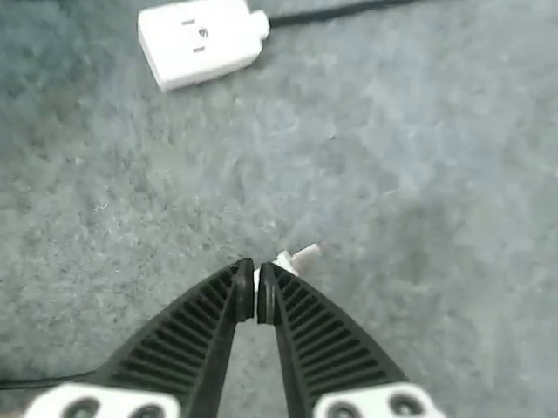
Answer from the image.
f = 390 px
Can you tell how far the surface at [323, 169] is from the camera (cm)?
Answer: 20.4 cm
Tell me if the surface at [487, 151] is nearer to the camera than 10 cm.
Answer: nope
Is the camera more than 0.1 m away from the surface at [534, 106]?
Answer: yep
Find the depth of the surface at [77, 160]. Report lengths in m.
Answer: 0.178 m
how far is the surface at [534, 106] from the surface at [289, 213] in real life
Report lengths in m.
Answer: 0.160 m
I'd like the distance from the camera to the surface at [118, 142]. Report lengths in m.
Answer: 0.182 m
